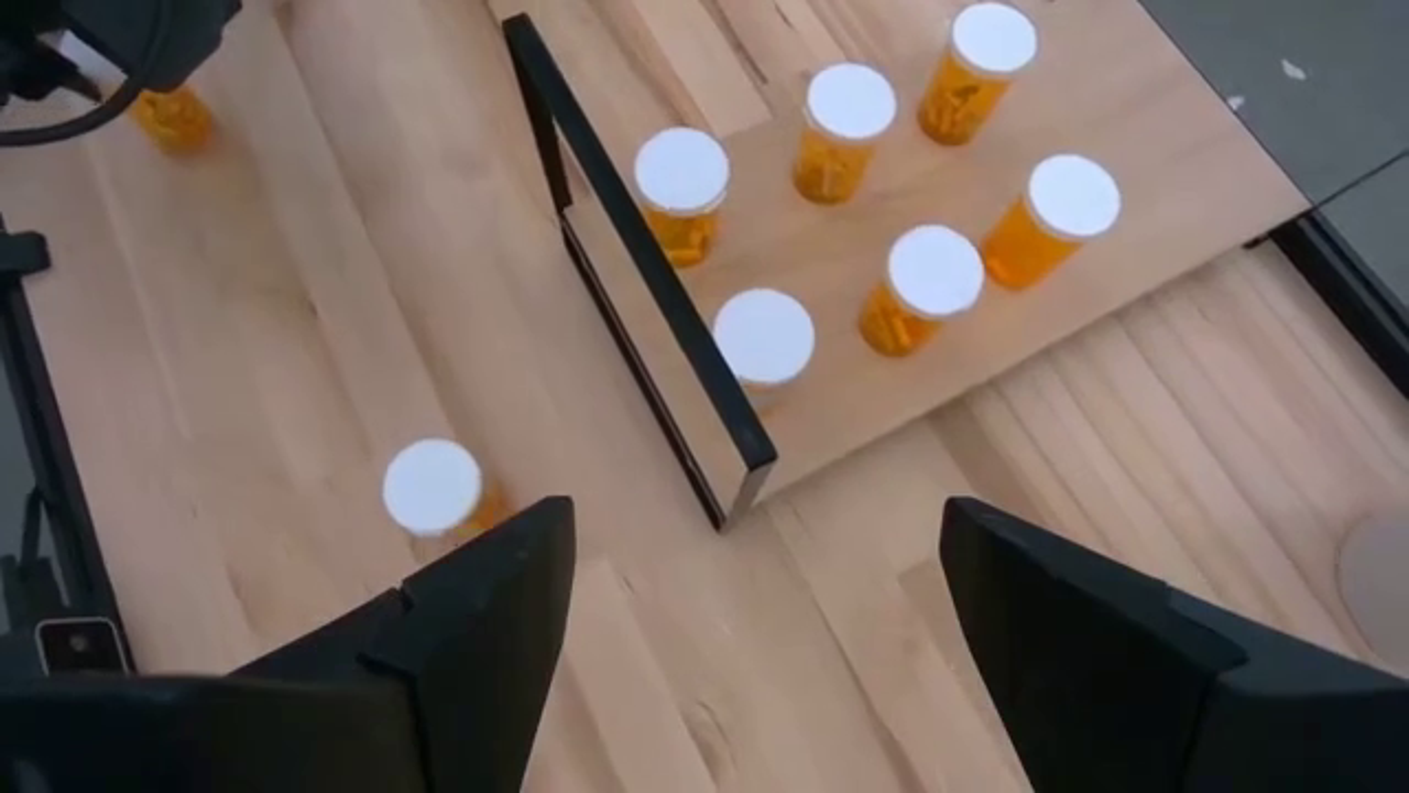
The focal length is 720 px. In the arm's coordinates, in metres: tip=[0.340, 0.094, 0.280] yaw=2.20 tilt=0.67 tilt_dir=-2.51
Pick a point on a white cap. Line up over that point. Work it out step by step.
White cap: at (765, 338)
Where the gripper would land: (720, 601)
Gap right in the image ≈ 0.017 m
Gap up in the image ≈ 0.109 m
Image right, in the arm's axes = (cos(yaw), sin(yaw)) = (cos(2.20), sin(2.20)) = (-0.589, 0.808)
Image up, in the arm's axes = (-sin(yaw), cos(yaw)) = (-0.808, -0.589)
Move = gap right * image right + gap up * image up = 0.017 * (-0.589, 0.808) + 0.109 * (-0.808, -0.589) = (-0.098, -0.050) m
Target = tip + move = (0.340, 0.094) + (-0.098, -0.050) = (0.242, 0.044) m
Distance to move = sqrt((-0.098)^2 + (-0.050)^2) = 0.110 m
Lined up to begin with (within 0.02 m)? 0.110 >= 0.02, so no
